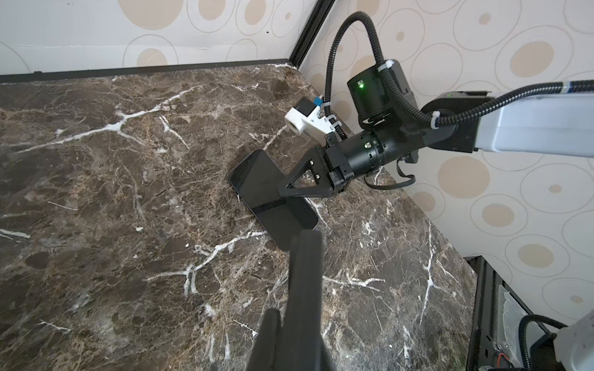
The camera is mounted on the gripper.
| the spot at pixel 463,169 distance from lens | 0.60 meters |
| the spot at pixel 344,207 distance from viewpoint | 0.48 meters |
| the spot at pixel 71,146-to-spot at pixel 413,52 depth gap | 0.29 meters |
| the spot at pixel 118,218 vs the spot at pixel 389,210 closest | The spot at pixel 118,218 |
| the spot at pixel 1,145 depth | 0.25 meters |
